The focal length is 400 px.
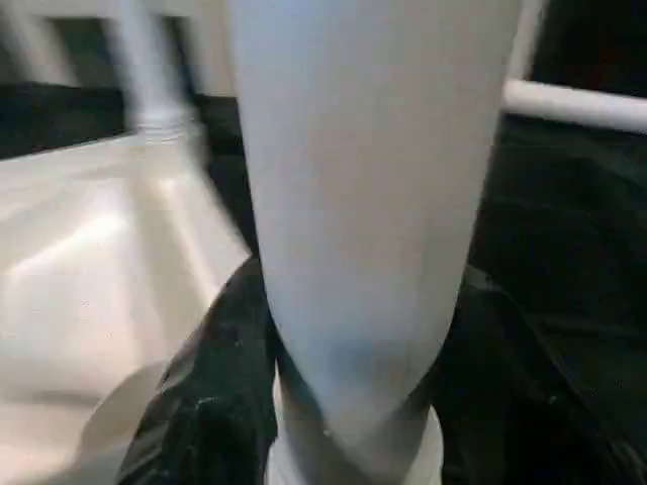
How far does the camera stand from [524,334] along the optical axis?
6.6 cm

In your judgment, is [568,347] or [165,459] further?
[568,347]

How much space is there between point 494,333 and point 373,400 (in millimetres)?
26

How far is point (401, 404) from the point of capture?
7.9 centimetres

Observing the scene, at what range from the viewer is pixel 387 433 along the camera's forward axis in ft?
0.269

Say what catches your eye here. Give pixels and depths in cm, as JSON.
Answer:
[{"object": "white table leg", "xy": [370, 202], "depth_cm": 5.4}]

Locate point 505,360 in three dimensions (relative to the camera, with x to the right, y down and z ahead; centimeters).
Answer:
(2.9, 1.8, 6.3)

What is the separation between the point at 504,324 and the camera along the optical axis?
6.7 cm

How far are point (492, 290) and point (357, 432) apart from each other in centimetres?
3.9

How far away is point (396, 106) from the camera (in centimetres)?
4.8

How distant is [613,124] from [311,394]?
49.8 cm

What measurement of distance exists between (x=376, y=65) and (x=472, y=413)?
60 mm

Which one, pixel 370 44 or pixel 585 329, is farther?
pixel 585 329

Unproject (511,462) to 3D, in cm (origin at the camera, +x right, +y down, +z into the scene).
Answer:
(3.0, 3.4, 6.2)

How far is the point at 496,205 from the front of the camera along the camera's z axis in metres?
0.322

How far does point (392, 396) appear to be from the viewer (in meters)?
0.076

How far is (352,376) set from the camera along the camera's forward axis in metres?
0.073

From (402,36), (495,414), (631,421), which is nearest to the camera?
(402,36)
